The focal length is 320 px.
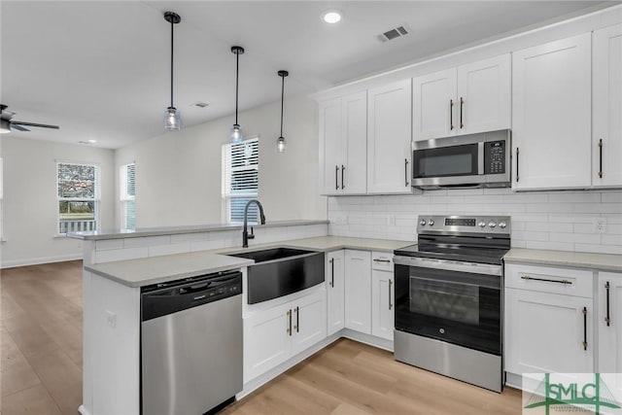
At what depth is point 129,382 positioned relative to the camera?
1.64m

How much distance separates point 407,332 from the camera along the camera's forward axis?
8.66 ft

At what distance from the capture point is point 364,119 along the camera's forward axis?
10.7 feet

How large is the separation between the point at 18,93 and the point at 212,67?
288 cm

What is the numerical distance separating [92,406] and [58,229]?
23.1 feet

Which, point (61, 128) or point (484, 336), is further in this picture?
point (61, 128)

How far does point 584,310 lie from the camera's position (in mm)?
1999

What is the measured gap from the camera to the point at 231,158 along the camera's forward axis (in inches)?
212

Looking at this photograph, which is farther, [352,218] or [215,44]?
[352,218]

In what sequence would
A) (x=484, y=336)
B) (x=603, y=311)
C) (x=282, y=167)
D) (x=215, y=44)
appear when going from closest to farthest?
(x=603, y=311) < (x=484, y=336) < (x=215, y=44) < (x=282, y=167)

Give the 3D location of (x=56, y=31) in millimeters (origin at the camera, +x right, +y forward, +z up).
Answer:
(-2162, 2756, 1496)

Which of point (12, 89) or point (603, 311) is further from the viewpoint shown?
point (12, 89)

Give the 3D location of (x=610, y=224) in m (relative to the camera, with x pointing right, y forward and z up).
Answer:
(2.18, 2.35, -0.13)

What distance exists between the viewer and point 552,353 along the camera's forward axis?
2.11 metres

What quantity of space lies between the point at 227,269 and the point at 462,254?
1748 mm

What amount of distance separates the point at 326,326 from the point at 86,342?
69.8 inches

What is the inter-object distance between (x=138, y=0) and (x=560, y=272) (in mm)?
3451

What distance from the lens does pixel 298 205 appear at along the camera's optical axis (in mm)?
4305

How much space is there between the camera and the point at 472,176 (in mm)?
2623

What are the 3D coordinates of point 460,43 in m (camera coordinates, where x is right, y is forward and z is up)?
(1.35, 2.93, 1.48)

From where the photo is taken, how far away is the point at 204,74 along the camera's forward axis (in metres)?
3.62

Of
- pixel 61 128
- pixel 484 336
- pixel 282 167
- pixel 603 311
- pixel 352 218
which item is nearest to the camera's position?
pixel 603 311

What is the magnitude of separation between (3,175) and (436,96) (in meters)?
8.28
